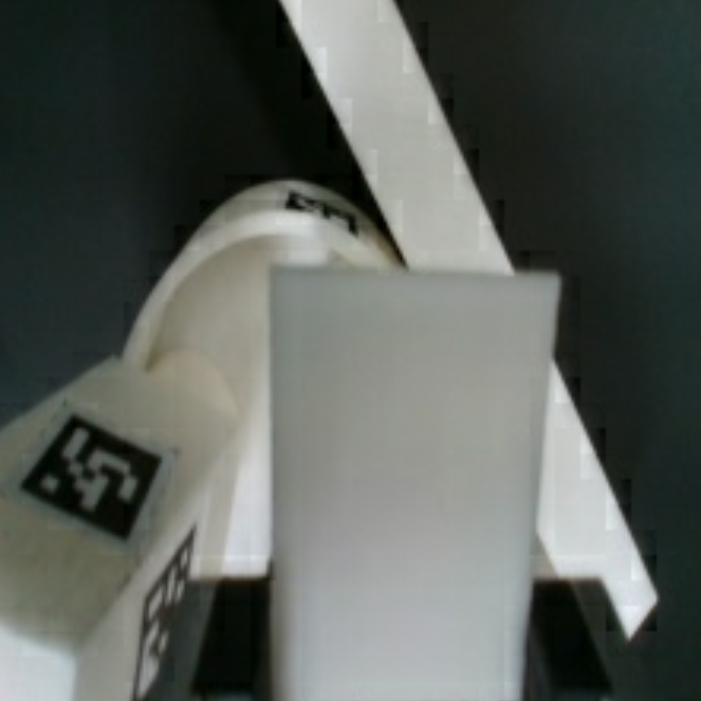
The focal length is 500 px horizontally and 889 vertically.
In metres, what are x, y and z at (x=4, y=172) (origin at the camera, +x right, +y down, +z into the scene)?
(-0.105, -0.030, 0.153)

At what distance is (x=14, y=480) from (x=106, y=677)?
28 mm

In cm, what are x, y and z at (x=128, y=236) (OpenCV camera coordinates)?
(-6.9, -2.0, 15.7)

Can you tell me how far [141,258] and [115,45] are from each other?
3.6cm

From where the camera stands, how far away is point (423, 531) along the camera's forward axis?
7.7 centimetres

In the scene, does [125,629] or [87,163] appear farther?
[87,163]

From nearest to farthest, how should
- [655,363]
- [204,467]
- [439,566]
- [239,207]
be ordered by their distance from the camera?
[439,566] → [204,467] → [239,207] → [655,363]

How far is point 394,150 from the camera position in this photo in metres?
0.124

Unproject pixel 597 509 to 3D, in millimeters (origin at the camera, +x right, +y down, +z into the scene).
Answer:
(70, 25, 142)

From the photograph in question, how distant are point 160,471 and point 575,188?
0.128m

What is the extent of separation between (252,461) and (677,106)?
0.146 metres

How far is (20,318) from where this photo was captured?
16.1 centimetres

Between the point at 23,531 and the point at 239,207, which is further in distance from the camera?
the point at 239,207

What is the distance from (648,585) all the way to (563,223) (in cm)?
6.6

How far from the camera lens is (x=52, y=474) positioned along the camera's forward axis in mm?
99

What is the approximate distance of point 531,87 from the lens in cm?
15.1

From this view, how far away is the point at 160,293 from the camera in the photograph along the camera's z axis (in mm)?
132

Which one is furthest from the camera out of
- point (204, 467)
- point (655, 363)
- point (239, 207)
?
point (655, 363)

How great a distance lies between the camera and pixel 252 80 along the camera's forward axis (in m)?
0.149

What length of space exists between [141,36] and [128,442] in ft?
0.237

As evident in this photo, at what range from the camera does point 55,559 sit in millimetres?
87

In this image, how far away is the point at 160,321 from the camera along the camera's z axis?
141 millimetres

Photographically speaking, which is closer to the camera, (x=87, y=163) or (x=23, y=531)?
(x=23, y=531)
